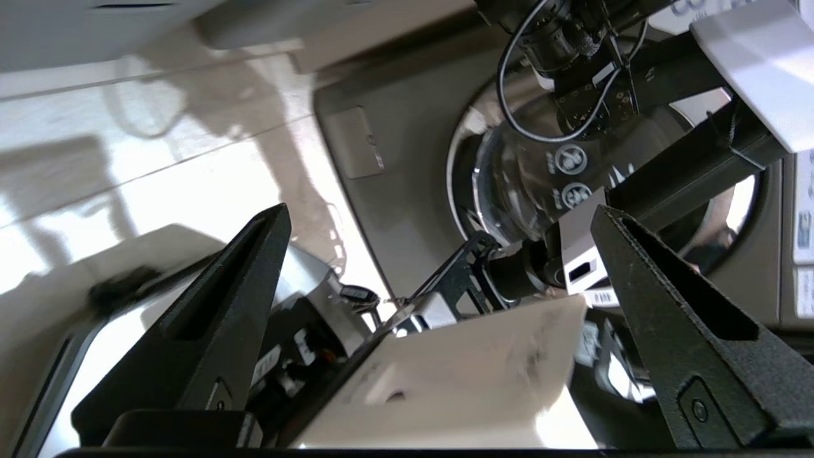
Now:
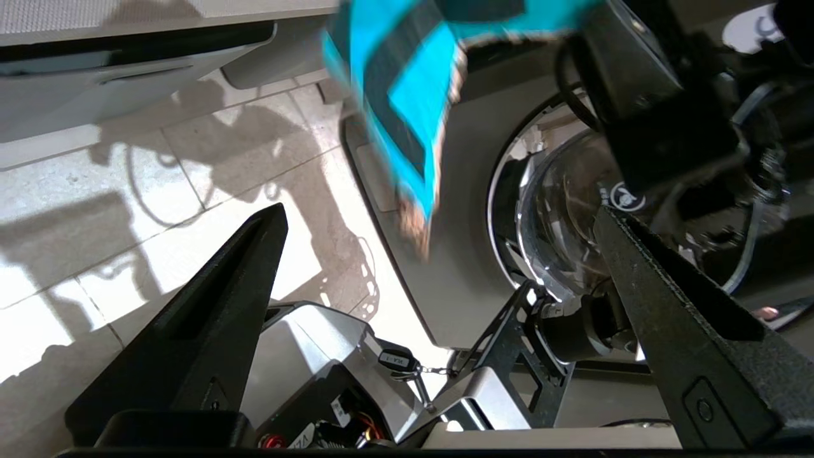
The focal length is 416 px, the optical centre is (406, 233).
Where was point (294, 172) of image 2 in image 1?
[266, 134]
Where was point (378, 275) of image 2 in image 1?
[345, 239]
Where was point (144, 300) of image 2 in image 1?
[119, 239]
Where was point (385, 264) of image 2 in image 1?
[352, 227]
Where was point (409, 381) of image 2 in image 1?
[366, 314]
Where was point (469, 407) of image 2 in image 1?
[416, 321]
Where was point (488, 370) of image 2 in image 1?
[436, 294]
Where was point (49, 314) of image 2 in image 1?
[28, 244]
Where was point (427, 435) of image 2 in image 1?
[378, 343]
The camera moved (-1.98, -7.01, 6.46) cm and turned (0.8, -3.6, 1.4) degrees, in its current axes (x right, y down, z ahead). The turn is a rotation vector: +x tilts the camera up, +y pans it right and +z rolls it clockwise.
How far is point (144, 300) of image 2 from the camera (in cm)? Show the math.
Same point in image 1: (119, 239)
Lens distortion: small
Without the rotation = (119, 239) rotated by (-0.8, 3.6, -1.4) degrees = (156, 251)
Disparity in y = 251 − 300 = -49 px
Pixels from centre = 251 − 233 = 18 px
Depth = (focal length × move down − pixels from centre × move ahead) / disparity = (416 × (-7.01) − 18 × 6.46) / (-49) = (-2916.16 − 116.28) / (-49) = -3032.44 / (-49) = 61.9 cm
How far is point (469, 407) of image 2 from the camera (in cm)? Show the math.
Same point in image 1: (416, 321)
Lens distortion: small
Without the rotation = (416, 321) rotated by (-0.8, 3.6, -1.4) degrees = (445, 327)
Disparity in y = 327 − 407 = -80 px
Pixels from centre = 327 − 233 = 94 px
Depth = (focal length × move down − pixels from centre × move ahead) / disparity = (416 × (-7.01) − 94 × 6.46) / (-80) = (-2916.16 − 607.24) / (-80) = -3523.4 / (-80) = 44.0 cm
